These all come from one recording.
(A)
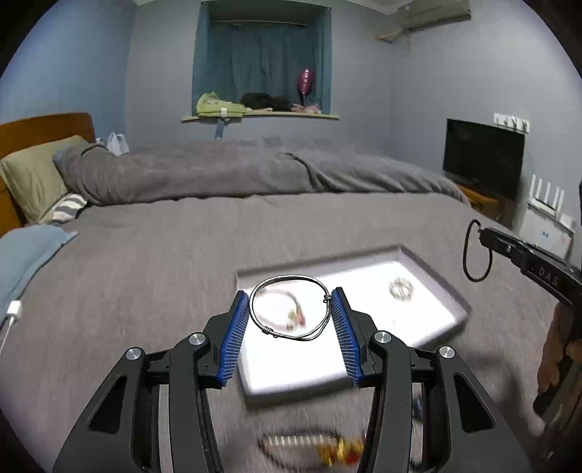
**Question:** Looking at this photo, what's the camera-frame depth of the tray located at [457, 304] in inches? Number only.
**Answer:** 9.7

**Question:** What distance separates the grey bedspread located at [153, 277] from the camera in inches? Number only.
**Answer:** 13.3

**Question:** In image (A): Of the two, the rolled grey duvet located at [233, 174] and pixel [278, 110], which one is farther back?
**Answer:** pixel [278, 110]

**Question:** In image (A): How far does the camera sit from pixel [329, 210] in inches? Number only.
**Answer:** 24.1

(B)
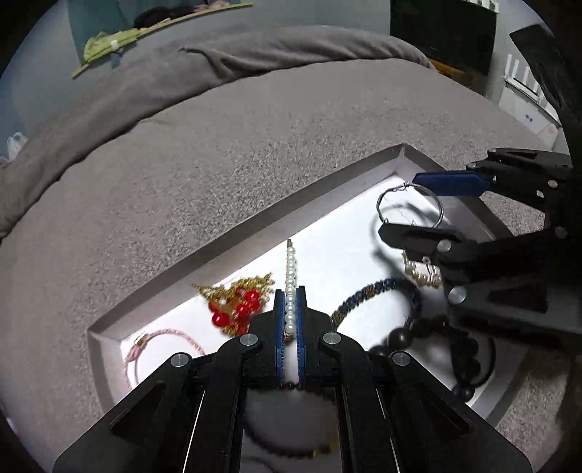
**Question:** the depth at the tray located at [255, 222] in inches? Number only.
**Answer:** 5.3

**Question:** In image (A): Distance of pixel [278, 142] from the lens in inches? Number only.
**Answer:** 46.4

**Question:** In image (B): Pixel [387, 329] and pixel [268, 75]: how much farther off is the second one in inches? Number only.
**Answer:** 10.7

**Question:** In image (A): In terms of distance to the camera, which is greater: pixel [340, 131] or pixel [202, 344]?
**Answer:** pixel [340, 131]

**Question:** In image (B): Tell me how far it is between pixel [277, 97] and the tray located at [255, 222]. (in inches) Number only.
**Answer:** 11.1

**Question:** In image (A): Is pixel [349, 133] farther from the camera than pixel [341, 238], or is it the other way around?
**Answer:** pixel [349, 133]

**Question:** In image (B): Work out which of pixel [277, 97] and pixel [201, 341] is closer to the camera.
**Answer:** pixel [201, 341]

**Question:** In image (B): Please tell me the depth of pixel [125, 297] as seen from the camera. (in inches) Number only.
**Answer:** 4.4

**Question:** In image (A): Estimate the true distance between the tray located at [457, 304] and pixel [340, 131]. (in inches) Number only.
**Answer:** 92.4

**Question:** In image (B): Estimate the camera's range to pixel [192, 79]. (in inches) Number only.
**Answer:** 14.2

